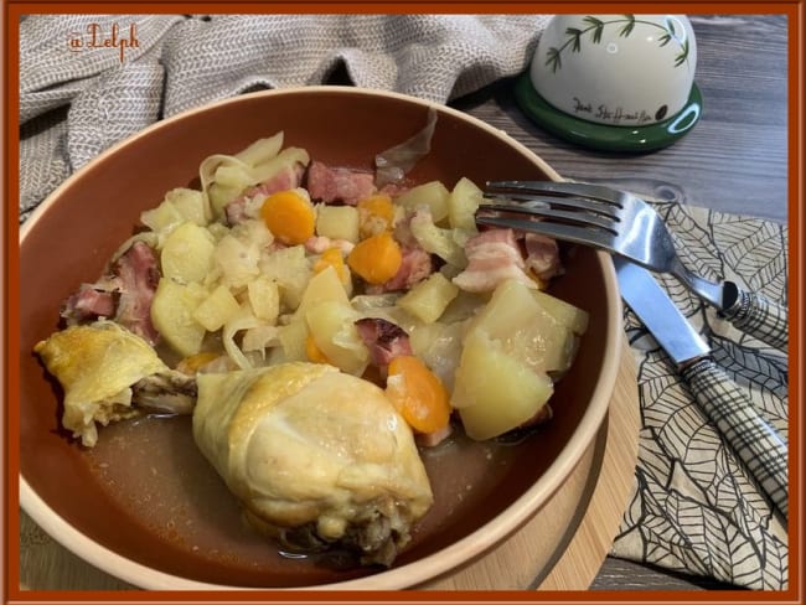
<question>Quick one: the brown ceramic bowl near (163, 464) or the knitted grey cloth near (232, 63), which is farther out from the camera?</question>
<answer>the knitted grey cloth</answer>
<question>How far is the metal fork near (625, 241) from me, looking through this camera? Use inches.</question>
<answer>13 inches</answer>
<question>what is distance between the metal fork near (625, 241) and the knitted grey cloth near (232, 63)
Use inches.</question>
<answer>9 inches</answer>
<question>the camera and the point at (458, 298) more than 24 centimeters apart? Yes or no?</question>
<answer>yes</answer>
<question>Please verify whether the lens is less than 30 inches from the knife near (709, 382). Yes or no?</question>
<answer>yes</answer>
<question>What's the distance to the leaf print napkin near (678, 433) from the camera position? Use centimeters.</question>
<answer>33 centimeters</answer>
